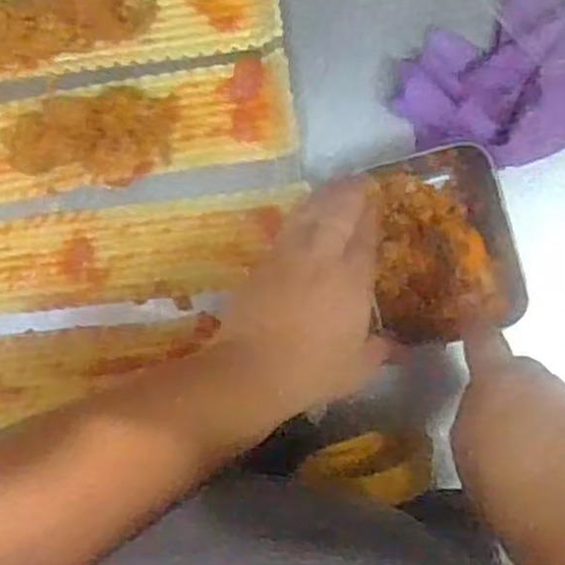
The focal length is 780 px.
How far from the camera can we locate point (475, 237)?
577 mm

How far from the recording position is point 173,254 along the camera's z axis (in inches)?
23.45

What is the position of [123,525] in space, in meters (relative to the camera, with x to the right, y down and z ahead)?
(-0.074, 0.113, 0.361)

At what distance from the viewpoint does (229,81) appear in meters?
0.59

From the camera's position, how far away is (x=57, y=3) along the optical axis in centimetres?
56.7

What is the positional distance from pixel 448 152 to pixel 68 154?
0.28m

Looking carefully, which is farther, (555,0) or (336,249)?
(555,0)

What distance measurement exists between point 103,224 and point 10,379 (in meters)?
0.14

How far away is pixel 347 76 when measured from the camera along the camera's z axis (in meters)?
0.60

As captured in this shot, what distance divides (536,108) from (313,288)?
0.22 m

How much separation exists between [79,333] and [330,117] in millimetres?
259

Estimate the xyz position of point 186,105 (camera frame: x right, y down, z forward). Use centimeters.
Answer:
(-7.5, -13.8, 59.3)

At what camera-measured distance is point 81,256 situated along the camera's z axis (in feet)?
1.94

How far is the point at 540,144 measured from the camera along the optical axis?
22.40 inches

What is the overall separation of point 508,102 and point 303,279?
8.30 inches

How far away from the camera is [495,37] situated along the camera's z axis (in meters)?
0.58

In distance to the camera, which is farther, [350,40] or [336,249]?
[350,40]

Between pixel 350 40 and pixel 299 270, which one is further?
pixel 350 40

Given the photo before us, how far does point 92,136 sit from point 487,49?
30.2 cm

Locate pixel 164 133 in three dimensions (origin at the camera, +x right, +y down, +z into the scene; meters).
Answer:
(-0.092, -0.116, 0.591)

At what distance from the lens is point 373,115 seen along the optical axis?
59.3 cm
